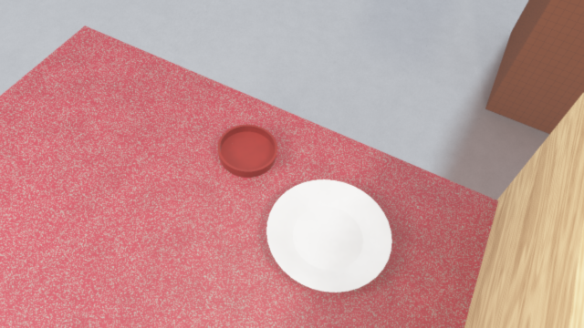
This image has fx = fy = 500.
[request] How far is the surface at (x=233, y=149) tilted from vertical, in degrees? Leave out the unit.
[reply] 90
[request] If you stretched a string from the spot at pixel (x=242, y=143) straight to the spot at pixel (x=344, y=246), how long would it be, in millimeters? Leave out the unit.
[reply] 313
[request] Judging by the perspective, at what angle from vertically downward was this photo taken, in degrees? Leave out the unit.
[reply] 36
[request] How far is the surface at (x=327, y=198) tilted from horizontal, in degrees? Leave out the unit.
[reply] 22
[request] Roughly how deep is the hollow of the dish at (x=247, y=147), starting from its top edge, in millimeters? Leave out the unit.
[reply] 18
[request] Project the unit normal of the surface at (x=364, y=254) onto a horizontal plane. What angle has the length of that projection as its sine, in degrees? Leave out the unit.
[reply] 18
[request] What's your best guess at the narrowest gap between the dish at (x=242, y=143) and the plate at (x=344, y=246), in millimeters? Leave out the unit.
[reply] 71
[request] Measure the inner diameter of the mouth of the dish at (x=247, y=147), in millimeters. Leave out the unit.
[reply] 116
